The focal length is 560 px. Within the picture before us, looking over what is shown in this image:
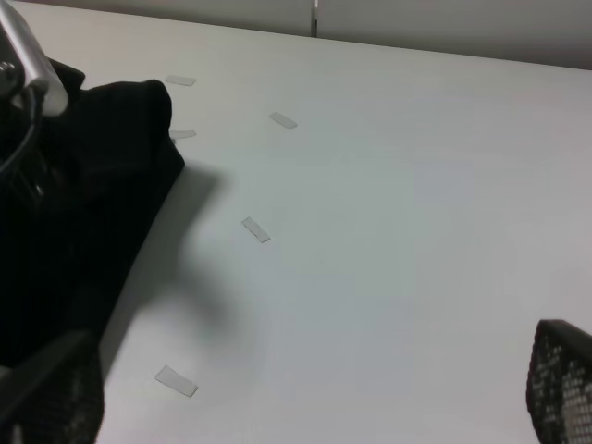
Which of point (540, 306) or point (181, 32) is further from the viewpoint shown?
point (181, 32)

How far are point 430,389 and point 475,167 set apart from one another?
8.99 inches

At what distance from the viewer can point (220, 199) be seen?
0.485 meters

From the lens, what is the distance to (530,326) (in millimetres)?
400

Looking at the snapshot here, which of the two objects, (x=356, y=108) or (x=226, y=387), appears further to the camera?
(x=356, y=108)

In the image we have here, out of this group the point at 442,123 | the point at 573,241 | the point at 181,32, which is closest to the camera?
the point at 573,241

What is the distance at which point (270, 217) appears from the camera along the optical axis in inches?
18.50

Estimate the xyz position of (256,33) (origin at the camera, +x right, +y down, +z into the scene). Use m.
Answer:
(-0.049, -0.226, 0.676)

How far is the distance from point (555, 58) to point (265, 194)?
1.315 feet

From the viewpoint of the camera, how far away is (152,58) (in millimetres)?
638

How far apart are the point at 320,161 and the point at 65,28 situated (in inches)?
15.16

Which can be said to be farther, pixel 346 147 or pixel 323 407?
pixel 346 147

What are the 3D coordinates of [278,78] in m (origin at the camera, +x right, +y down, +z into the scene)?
(-0.021, -0.157, 0.611)

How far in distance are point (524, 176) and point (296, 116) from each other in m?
0.221

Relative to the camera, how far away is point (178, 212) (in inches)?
18.65

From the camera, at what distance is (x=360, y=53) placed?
2.121 feet

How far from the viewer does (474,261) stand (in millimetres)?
441

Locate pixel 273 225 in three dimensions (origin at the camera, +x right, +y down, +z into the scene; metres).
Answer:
(-0.020, 0.002, 0.464)

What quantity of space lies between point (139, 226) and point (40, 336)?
0.109 meters

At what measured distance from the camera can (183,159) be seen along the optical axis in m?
0.519

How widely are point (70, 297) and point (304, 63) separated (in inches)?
14.78

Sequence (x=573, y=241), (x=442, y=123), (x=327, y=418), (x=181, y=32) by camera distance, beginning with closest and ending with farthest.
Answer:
(x=327, y=418), (x=573, y=241), (x=442, y=123), (x=181, y=32)

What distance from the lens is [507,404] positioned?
1.183 ft
